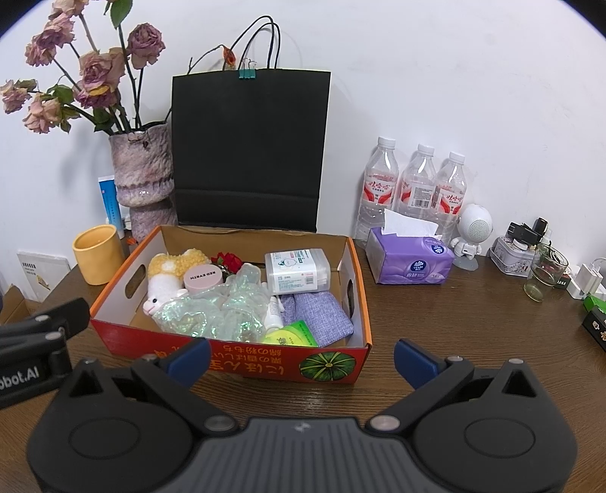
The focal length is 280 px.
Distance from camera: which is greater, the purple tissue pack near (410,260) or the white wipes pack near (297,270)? The purple tissue pack.
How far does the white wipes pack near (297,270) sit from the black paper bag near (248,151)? 0.202m.
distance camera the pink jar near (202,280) 0.364m.
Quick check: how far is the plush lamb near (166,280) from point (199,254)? 0.072m.
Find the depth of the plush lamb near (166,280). 0.357m.
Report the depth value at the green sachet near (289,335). 0.325m.
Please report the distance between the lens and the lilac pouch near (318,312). 0.354m.
